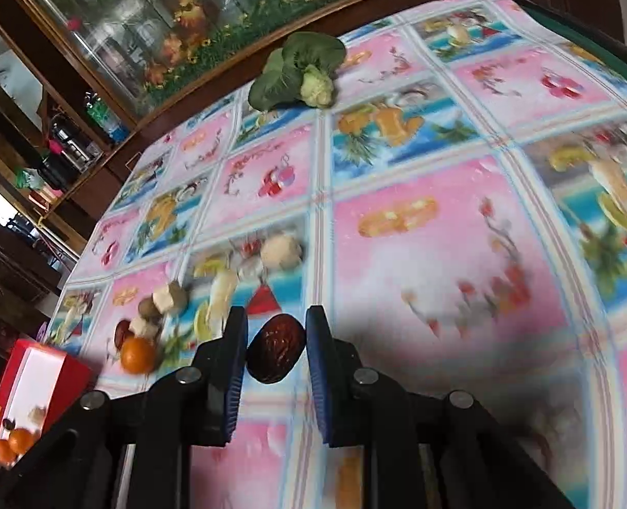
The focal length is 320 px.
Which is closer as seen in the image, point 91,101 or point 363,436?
point 363,436

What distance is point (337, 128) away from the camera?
0.30 meters

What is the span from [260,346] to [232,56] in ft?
4.22

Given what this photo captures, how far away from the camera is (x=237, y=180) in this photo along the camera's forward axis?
0.33m

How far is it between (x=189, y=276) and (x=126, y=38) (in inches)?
54.17

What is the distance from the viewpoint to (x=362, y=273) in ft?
0.61

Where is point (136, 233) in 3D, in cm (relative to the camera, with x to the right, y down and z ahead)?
(-24.1, -2.7, 38.6)

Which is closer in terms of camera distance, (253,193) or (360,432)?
(360,432)

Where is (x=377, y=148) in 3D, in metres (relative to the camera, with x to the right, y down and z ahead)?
(0.054, -0.087, 0.249)

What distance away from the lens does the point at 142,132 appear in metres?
1.27

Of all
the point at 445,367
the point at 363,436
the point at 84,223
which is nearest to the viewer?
the point at 363,436

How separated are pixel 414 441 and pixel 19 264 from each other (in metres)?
1.46

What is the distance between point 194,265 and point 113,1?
55.24 inches

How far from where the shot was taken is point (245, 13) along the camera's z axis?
96.5cm

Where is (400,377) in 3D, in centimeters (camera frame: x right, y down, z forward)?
(4.3, 5.8, 14.0)

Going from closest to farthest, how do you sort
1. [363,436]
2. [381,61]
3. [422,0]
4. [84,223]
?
[363,436], [381,61], [422,0], [84,223]

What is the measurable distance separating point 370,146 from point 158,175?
39.9 centimetres

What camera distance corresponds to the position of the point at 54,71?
0.99 meters

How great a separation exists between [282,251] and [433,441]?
152 mm

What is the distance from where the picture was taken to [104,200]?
1411mm

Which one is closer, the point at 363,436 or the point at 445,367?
the point at 363,436

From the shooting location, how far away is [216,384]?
78mm

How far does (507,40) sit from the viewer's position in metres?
0.26
